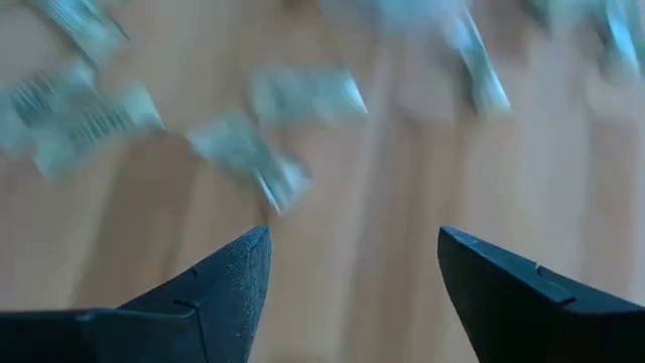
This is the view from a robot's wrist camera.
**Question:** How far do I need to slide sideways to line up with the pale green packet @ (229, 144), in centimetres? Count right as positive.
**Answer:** -6.4

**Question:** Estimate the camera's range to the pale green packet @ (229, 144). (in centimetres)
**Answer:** 17.8

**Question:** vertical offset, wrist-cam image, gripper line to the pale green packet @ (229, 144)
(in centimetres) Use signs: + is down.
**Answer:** -1.2

